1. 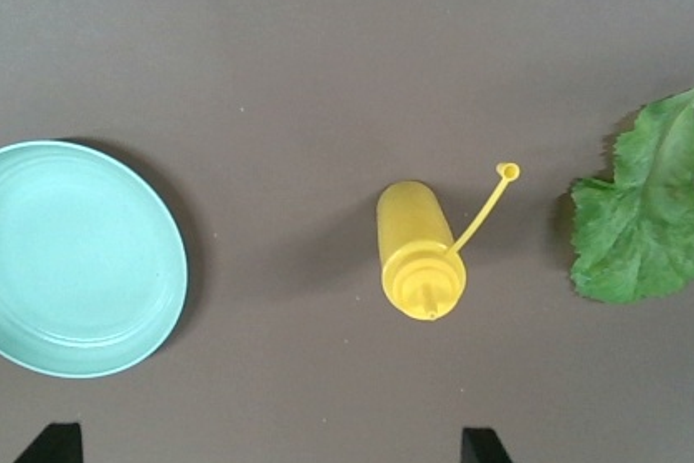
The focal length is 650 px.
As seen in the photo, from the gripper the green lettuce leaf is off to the right.
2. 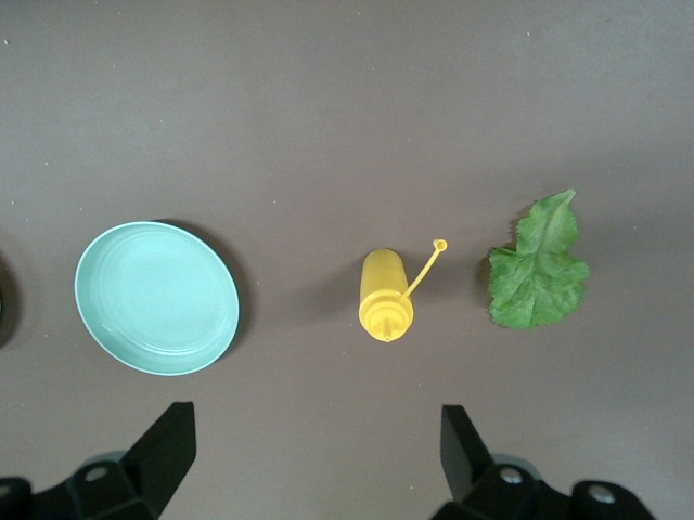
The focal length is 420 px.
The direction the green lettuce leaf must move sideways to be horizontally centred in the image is left.
